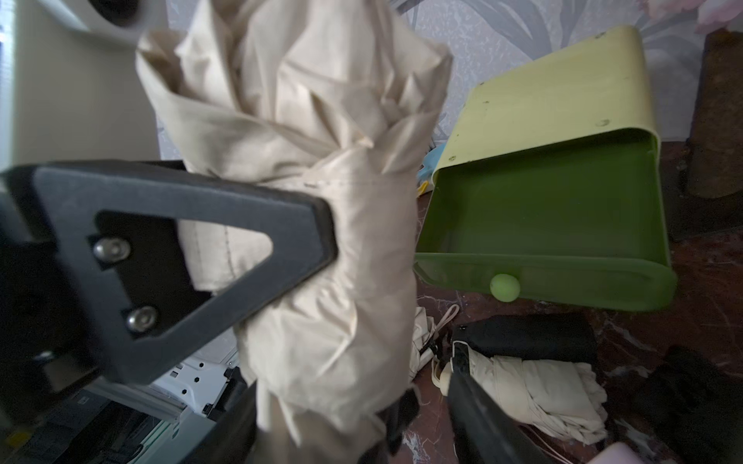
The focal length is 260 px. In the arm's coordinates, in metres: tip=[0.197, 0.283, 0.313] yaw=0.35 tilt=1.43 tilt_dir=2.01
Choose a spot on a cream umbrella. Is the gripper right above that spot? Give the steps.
Cream umbrella: at (372, 224)
Spot straight below the gripper: (364, 382)
Offset right in the picture ≈ 0.033 m
Offset up in the picture ≈ 0.007 m
Picture right, in the arm's axes = (cos(yaw), sin(yaw)) = (cos(0.35), sin(0.35)) = (0.939, 0.343)
Picture up, in the arm's axes = (-sin(yaw), cos(yaw)) = (-0.343, 0.939)
Move = offset right × picture right + offset up × picture up = 0.033 × (0.939, 0.343) + 0.007 × (-0.343, 0.939) = (0.029, 0.018) m
New position = tip + move = (0.197, 0.283) + (0.029, 0.018) = (0.226, 0.301) m
Length of the move = √(0.029² + 0.018²) = 0.034 m
Lined up (within 0.02 m)? 0.034 ≥ 0.02, so no
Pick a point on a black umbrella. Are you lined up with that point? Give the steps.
Black umbrella: at (529, 335)
Spot straight below the gripper: (364, 382)
Offset right in the picture ≈ 0.070 m
Offset up in the picture ≈ 0.138 m
Picture right, in the arm's axes = (cos(yaw), sin(yaw)) = (cos(0.35), sin(0.35)) = (0.939, 0.343)
Picture up, in the arm's axes = (-sin(yaw), cos(yaw)) = (-0.343, 0.939)
Move = offset right × picture right + offset up × picture up = 0.070 × (0.939, 0.343) + 0.138 × (-0.343, 0.939) = (0.018, 0.154) m
New position = tip + move = (0.197, 0.283) + (0.018, 0.154) = (0.215, 0.437) m
Length of the move = √(0.018² + 0.154²) = 0.155 m
Lined up (within 0.02 m)? 0.155 ≥ 0.02, so no
